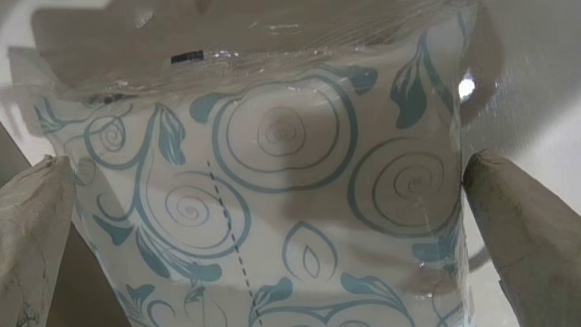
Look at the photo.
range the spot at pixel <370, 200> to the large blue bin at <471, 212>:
not found
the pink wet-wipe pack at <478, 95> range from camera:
not visible
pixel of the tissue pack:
<276, 273>
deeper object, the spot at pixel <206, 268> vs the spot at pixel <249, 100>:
the spot at pixel <206, 268>
